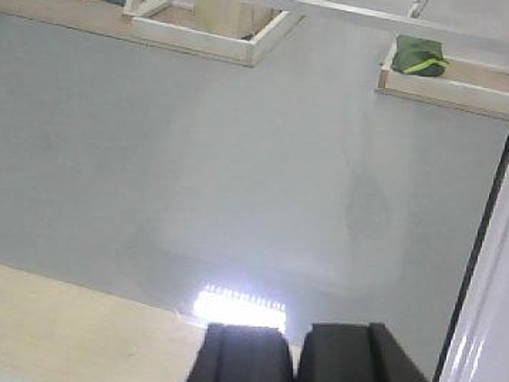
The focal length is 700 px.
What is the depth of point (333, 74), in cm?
51.6
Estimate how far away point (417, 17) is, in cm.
48.1
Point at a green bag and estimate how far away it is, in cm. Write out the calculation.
Pixel: (418, 57)
Endpoints: (395, 52), (448, 63)
Apparent span = sqrt((448 - 395)^2 + (63 - 52)^2) = 54 px
True span ≈ 3.7 cm
Distance from the camera = focal length * true span / apparent span = 700 * 3.7 / 54 = 48.0 cm
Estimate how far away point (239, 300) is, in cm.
65.3
